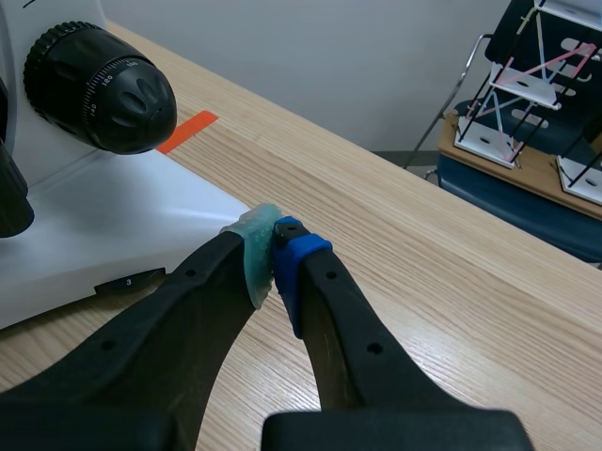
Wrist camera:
Of the two, the wooden table at (x=422, y=255) and the point at (x=145, y=127), which one is farther back?
the wooden table at (x=422, y=255)
The point at (x=426, y=225) and the microscope at (x=86, y=201): which is further from the camera?
the point at (x=426, y=225)
Guess how far the point at (x=312, y=132) is from the lens. Measure in centimetres.
39.7 cm
Roughly how far is the point at (x=187, y=381) from the microscope at (x=86, y=201) in the actual scene? Measure in centimetres.
17.4 cm
Please report the distance between the lens and the point at (x=442, y=42). Measure in centimetres.
106.8 cm
Is the point at (x=187, y=381) or the point at (x=308, y=52) the nearer one?
the point at (x=187, y=381)
Depth estimate for the point at (x=116, y=351), please. Measure in centimetres.
6.5 cm
